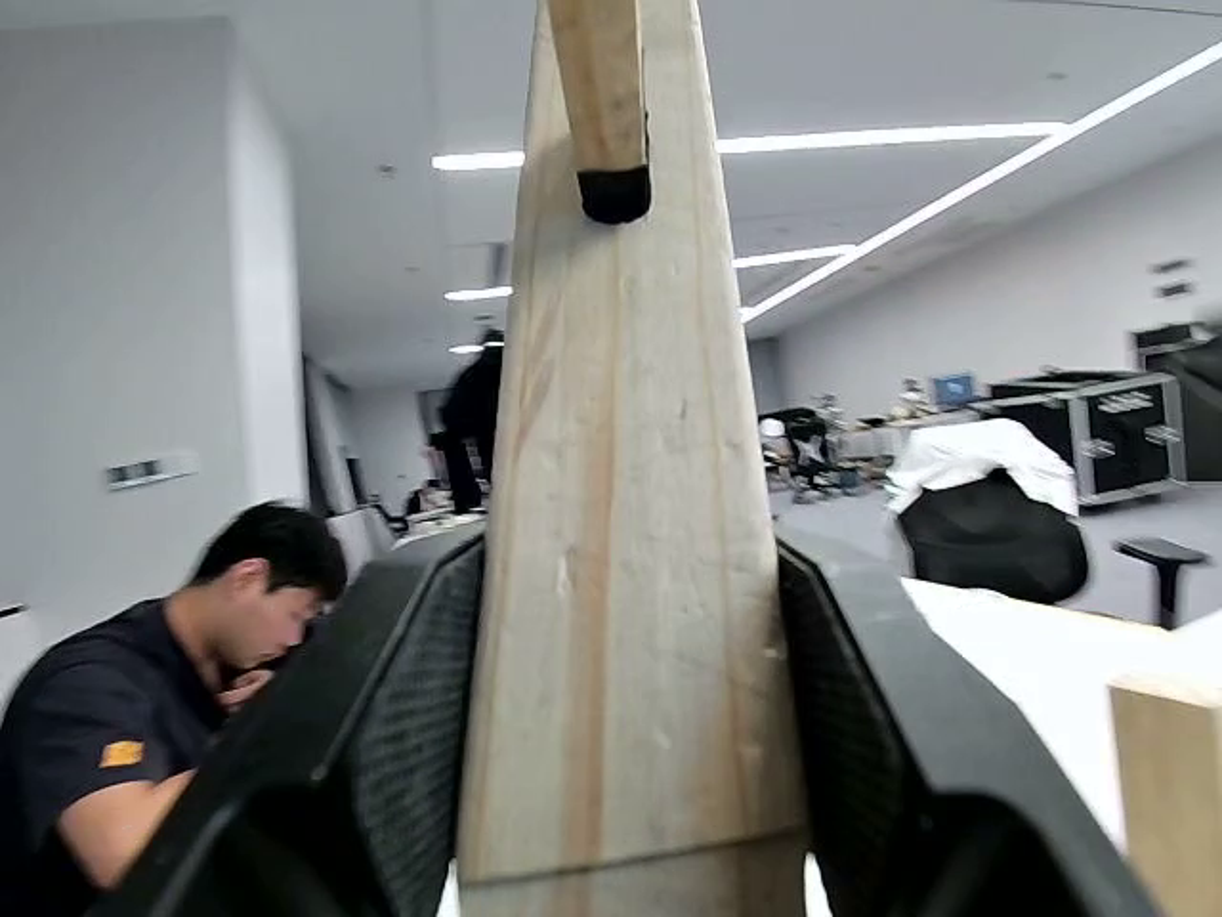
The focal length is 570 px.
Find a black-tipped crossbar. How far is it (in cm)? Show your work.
Position in the image: (602, 98)
Edge pixels: (568, 114), (645, 107)
Span in the image = sqrt((645 - 568)^2 + (114 - 107)^2) = 77 px
True span: about 1.2 cm
Depth = focal length * true span / span in the image = 570 * 1.2 / 77 = 8.9 cm
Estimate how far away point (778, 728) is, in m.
0.07
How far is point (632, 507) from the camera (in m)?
0.08
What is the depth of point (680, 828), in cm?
6.4
